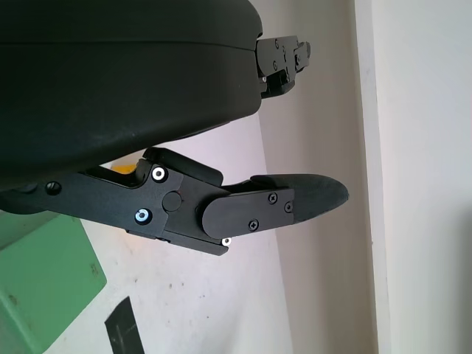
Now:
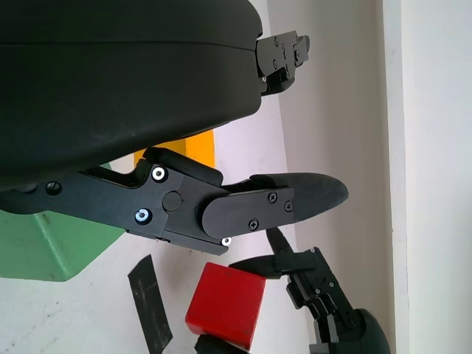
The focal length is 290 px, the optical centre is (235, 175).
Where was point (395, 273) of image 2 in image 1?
[376, 285]
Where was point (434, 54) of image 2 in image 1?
[405, 74]
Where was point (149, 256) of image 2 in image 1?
[127, 298]
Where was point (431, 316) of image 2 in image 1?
[411, 324]
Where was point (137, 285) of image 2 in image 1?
[115, 331]
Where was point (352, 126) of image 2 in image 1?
[330, 142]
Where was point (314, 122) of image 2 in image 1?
[294, 139]
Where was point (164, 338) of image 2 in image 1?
out of view
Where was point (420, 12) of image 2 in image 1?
[390, 34]
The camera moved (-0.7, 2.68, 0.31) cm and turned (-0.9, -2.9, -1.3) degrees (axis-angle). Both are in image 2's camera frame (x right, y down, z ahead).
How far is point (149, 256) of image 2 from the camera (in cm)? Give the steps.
Same point in image 1: (127, 298)
Lens distortion: small
Without the rotation = (127, 298) rotated by (0.9, 2.9, 1.3) degrees = (141, 288)
Disparity in y = 288 - 256 = 32 px
Pixels from centre = 288 - 175 = 113 px
Depth = (focal length * move down - pixels from centre * move ahead) / disparity = (290 * 2.68 - 113 * 0.31) / 32 = (777.2 - 35.03) / 32 = 742.17 / 32 = 23.2 cm
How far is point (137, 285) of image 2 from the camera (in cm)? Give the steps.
Same point in image 1: (115, 331)
Lens distortion: small
Without the rotation = (115, 331) rotated by (0.9, 2.9, 1.3) degrees = (129, 320)
Disparity in y = 320 - 285 = 35 px
Pixels from centre = 320 - 175 = 145 px
Depth = (focal length * move down - pixels from centre * move ahead) / disparity = (290 * 2.68 - 145 * 0.31) / 35 = (777.2 - 44.95) / 35 = 732.25 / 35 = 20.9 cm
